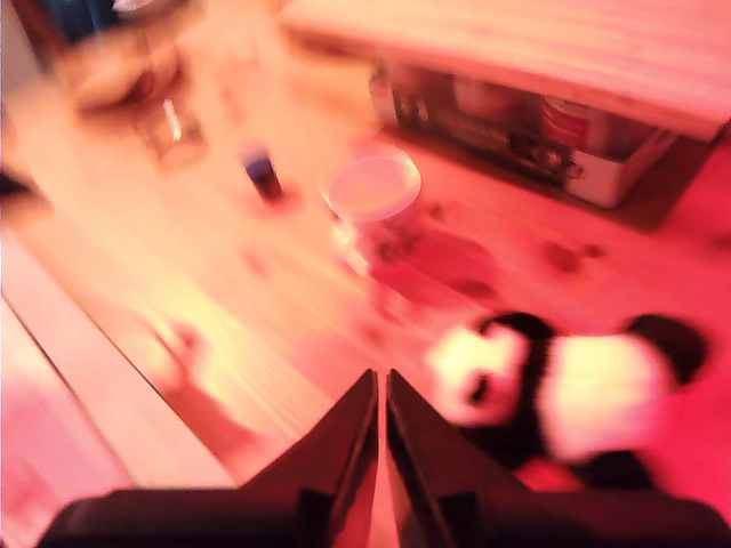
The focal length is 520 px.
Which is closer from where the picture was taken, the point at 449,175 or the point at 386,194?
the point at 386,194

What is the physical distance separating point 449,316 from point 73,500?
1.080 ft

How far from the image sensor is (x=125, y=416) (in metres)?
0.441

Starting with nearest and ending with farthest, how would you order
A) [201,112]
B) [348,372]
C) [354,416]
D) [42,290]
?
[354,416]
[348,372]
[42,290]
[201,112]

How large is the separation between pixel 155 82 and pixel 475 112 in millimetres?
548

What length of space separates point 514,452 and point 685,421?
12.5 centimetres

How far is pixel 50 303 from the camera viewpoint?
0.547 m

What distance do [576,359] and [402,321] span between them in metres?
0.156

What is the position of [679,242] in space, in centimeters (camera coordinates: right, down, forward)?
(26.7, -2.7, 45.5)

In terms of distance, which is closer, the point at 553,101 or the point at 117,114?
the point at 553,101

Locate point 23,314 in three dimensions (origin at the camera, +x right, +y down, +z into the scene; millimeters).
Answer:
(-362, 42, 543)

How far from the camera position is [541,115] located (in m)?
0.486

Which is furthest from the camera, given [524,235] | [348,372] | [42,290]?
[42,290]

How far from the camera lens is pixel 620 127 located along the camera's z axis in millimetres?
446

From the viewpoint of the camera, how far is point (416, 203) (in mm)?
447

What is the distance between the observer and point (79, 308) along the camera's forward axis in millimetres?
533

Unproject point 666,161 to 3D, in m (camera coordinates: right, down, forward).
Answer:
(0.291, -0.112, 0.518)

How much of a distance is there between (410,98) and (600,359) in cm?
37.8

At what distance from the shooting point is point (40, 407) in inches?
18.22

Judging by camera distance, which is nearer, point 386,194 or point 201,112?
point 386,194

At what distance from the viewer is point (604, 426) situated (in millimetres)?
313

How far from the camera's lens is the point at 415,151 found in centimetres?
60.0

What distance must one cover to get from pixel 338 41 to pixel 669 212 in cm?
36.2
